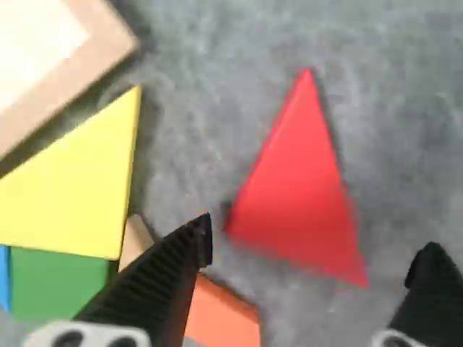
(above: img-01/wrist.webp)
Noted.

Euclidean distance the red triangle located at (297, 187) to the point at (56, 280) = 102 mm
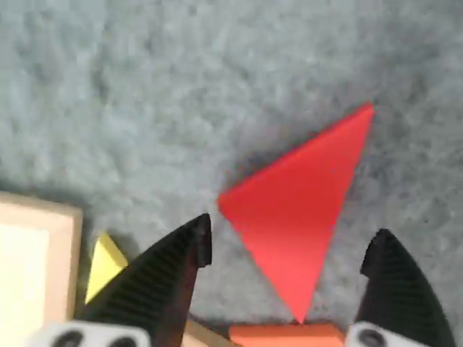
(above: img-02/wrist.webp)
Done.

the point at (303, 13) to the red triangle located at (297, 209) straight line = 73 mm
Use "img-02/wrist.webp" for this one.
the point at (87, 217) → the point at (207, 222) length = 57 mm
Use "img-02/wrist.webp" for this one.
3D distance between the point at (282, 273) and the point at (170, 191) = 58 mm
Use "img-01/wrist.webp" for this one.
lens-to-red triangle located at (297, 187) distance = 122 mm
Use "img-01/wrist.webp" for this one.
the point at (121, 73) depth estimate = 112 mm
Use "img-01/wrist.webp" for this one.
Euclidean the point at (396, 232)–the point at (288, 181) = 61 mm
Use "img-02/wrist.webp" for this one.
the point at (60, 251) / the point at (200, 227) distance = 64 mm
